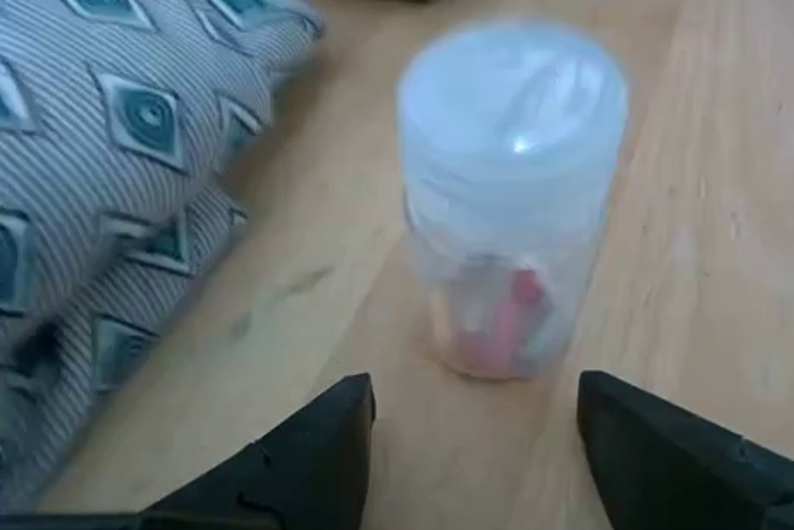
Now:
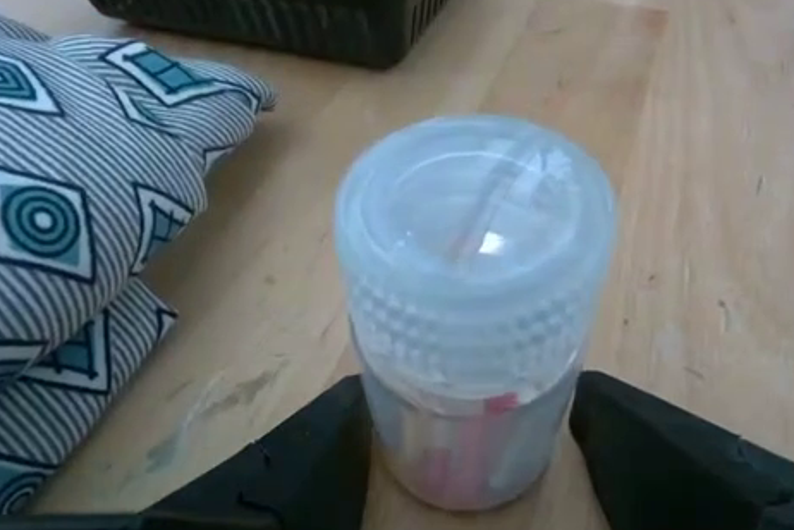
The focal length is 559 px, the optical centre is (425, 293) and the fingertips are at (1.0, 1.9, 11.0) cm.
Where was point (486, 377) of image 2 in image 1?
[517, 248]
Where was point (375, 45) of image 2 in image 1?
out of view
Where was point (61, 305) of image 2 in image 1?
[162, 190]
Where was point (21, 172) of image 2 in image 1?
[132, 79]
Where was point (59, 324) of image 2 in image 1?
[160, 207]
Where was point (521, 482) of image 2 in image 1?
[541, 360]
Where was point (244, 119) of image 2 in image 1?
[302, 43]
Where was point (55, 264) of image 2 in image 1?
[158, 155]
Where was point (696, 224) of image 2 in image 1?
[716, 145]
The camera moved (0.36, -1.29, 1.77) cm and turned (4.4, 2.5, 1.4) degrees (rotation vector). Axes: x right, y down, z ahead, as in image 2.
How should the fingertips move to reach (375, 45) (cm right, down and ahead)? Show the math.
Match in image 1: out of view, so can't triangulate
Depth ≈ 17.4 cm
Right of the camera = (x - centre x) * depth / focal length = (375 - 425) * 17.4 / 559 = -1.6 cm
Down from the camera = (y - centre y) * depth / focal length = (45 - 293) * 17.4 / 559 = -7.7 cm
Offset = (right, down, depth) - fingertips = (-1.6, -7.7, 17.4) - (1.0, 1.9, 11.0) = (-2.6, -9.6, 6.4) cm
If I closed now, would that point be between the fingertips? no
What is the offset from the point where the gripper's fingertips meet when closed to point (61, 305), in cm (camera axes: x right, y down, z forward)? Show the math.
Match in image 1: (162, 190)
Lens distortion: small
With the camera's turn undone = (162, 190) rotated by (-4.4, -2.5, -1.4) degrees = (133, 239)
Shift in x = 133 - 61 = 72 px
Pixels from centre = 133 - 425 = -292 px
Depth = (focal length * move right - pixels from centre * move ahead) / shift = (559 * 0.36 - (-292) * 1.77) / 72 = (201.24 - (-516.84)) / 72 = 718.08 / 72 = 10.0 cm
Right of the camera = (x - centre x) * depth / focal length = (61 - 425) * 10.0 / 559 = -6.5 cm
Down from the camera = (y - centre y) * depth / focal length = (305 - 293) * 10.0 / 559 = 0.2 cm
Offset = (right, down, depth) - fingertips = (-6.5, 0.2, 10.0) - (1.0, 1.9, 11.0) = (-7.5, -1.7, -1.0) cm
If I closed now, would that point be between the fingertips? no
